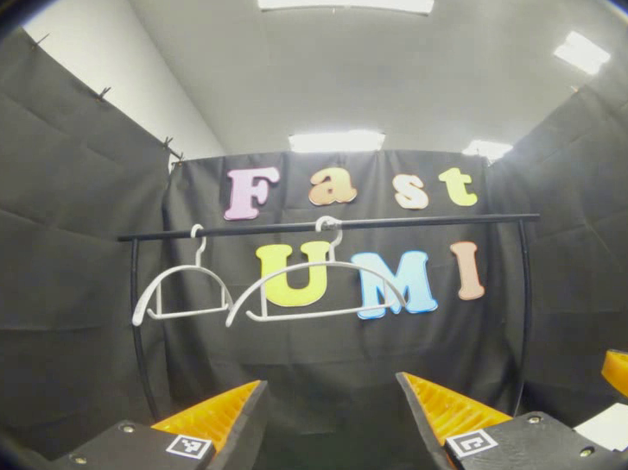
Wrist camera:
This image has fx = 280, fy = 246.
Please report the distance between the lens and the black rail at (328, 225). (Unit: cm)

51.7 cm

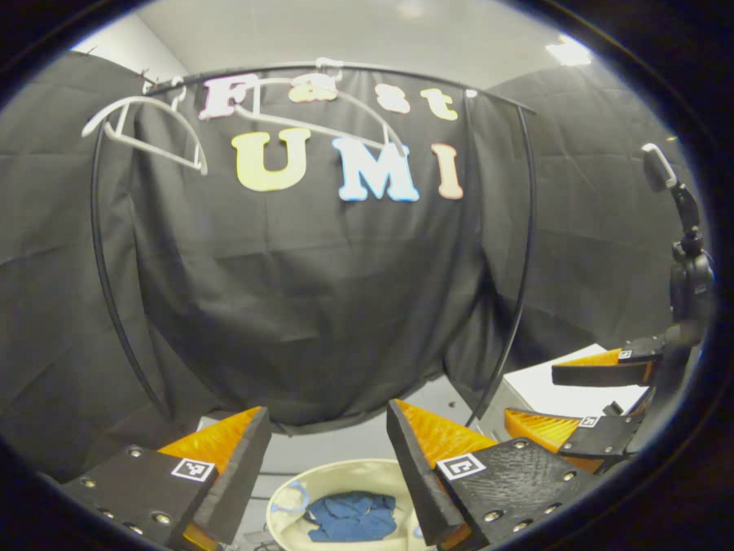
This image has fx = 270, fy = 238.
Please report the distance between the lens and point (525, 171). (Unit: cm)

101.6 cm

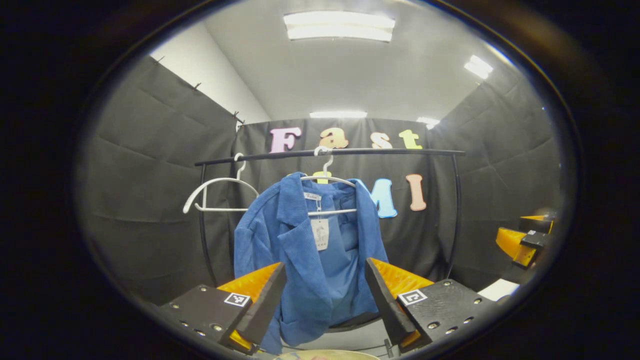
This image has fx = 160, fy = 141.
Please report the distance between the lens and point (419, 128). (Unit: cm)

112.5 cm

